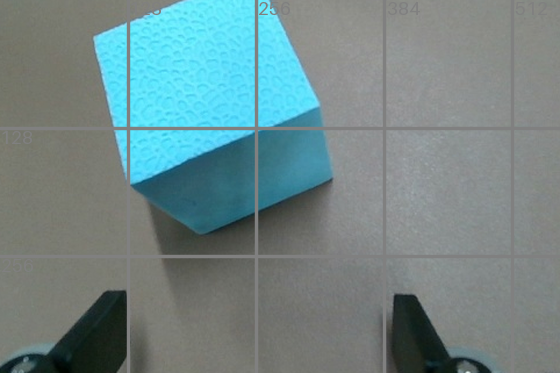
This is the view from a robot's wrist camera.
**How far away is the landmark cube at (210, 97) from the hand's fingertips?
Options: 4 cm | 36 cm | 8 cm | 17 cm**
8 cm

